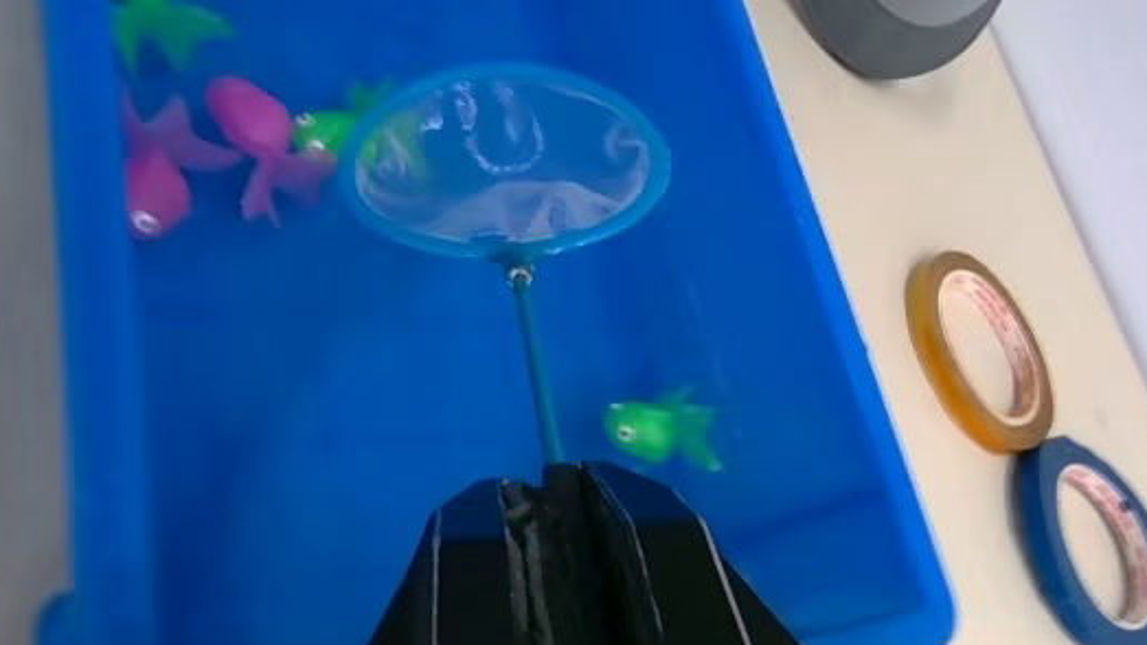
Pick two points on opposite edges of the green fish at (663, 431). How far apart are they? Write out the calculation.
True size ≈ 3.0 cm
Opposite edges: (608, 431), (709, 431)
Apparent size = 709 − 608 = 101 px
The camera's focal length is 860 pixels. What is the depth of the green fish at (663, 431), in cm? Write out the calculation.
Depth = focal length × true size ÷ apparent size = 860 × 3.0 ÷ 101 = 25.5 cm
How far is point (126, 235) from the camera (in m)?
0.140
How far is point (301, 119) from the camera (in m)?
0.228
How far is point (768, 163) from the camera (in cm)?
23.2
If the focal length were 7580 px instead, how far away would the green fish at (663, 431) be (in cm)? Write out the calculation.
Depth = focal length × true size ÷ apparent size = 7580 × 3.0 ÷ 101 = 225.1 cm
